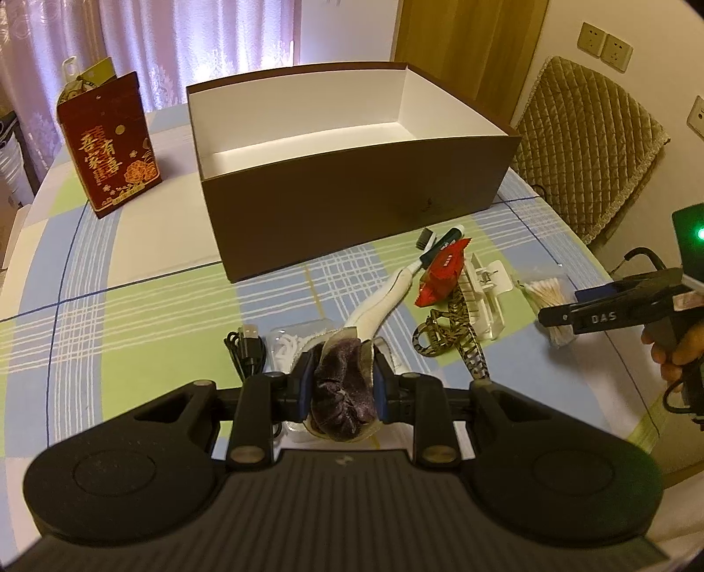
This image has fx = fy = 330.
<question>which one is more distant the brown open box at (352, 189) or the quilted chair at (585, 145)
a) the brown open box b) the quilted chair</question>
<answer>b) the quilted chair</answer>
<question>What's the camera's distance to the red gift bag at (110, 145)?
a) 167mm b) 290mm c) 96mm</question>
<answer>b) 290mm</answer>
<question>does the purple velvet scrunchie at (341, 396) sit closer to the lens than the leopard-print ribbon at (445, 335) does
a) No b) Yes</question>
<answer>b) Yes</answer>
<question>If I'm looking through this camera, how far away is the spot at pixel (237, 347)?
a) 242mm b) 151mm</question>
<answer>a) 242mm</answer>
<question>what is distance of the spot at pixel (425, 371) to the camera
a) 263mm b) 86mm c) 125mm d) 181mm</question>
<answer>a) 263mm</answer>
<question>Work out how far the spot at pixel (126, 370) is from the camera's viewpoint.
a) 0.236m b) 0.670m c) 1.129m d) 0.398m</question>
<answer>a) 0.236m</answer>
